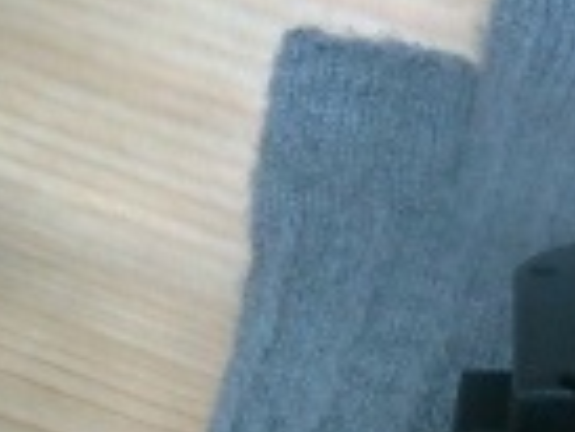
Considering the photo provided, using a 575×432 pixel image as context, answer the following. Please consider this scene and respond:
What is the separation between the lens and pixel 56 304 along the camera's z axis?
0.609ft

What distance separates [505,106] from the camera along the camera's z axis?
0.10m

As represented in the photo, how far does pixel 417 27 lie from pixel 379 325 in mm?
98

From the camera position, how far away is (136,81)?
0.20 meters

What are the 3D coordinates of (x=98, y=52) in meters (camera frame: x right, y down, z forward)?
(-0.037, -0.034, 0.208)

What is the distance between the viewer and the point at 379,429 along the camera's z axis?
0.11m

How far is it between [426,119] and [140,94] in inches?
4.03

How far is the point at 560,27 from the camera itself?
10.5cm

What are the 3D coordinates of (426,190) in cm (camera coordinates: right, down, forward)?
(1.6, -0.3, 10.8)

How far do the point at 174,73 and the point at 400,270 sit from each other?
0.11 m

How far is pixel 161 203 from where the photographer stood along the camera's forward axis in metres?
0.19

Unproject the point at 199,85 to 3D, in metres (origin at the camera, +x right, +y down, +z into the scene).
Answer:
(-0.016, -0.026, 0.198)

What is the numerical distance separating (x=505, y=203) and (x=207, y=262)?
8.7 cm

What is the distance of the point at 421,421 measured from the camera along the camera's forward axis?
0.10 metres

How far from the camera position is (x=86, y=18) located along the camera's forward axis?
21.3cm

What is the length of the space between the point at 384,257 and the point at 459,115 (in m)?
0.02

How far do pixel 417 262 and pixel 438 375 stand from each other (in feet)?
0.04

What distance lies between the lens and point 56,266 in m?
0.19
